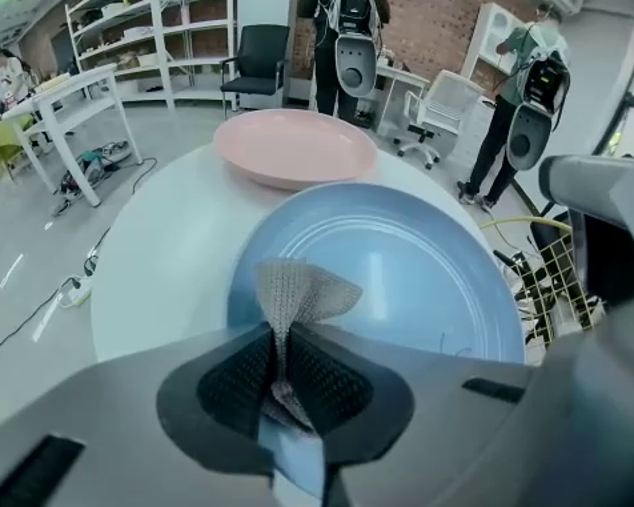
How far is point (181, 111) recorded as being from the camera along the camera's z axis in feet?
5.392

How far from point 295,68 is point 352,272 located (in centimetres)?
280.2

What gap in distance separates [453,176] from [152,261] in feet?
7.949

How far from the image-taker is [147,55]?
1.112m

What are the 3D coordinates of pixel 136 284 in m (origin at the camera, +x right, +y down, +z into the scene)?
(-0.162, 0.035, 0.141)

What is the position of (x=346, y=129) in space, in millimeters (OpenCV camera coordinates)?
(61, -218, 322)

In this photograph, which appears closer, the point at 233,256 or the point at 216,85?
the point at 233,256

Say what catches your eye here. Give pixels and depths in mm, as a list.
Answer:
- blue plate (420, 277): 202 mm

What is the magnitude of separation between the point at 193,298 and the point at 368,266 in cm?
16.4

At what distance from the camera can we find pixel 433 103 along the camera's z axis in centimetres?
135.2

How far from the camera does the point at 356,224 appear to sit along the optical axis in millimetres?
201

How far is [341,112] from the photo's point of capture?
165.7cm

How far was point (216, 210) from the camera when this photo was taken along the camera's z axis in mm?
203

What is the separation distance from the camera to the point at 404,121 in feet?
6.378

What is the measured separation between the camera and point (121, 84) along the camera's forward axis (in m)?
1.354

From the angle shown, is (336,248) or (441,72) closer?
(336,248)

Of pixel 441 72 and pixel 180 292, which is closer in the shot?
pixel 180 292

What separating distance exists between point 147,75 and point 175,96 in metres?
0.990
